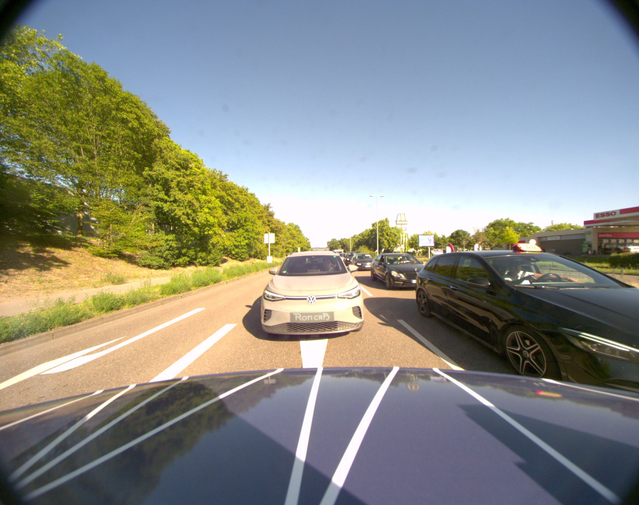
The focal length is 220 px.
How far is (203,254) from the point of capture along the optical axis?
19.0 metres

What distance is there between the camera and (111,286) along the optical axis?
10.3 meters

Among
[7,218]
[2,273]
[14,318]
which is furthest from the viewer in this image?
[7,218]

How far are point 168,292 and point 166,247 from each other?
815cm

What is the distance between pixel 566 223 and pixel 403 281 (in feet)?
303

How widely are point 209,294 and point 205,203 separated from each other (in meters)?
9.34

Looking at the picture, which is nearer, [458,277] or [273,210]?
[458,277]

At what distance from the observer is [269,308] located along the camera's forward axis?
398 cm

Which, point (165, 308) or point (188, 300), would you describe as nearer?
point (165, 308)

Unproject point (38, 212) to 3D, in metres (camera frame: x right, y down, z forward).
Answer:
(-12.48, -1.86, 9.93)

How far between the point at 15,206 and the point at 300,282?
43.8ft

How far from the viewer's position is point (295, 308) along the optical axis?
3.62 meters

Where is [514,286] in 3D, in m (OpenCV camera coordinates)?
(3.47, 0.57, 4.02)

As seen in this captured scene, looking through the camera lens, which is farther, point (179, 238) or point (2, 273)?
point (179, 238)

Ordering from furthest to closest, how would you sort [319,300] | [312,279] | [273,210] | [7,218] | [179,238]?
[273,210], [179,238], [7,218], [312,279], [319,300]

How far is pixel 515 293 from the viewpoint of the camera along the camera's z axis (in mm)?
3721

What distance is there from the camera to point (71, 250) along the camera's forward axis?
12304mm

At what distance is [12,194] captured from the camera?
10764 millimetres

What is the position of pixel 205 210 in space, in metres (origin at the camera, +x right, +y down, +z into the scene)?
(-8.63, -3.35, 16.84)

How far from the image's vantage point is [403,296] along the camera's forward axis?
8232 mm

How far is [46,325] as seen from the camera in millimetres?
4624

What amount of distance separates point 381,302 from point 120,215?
19.0m

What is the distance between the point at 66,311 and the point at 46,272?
23.3 ft
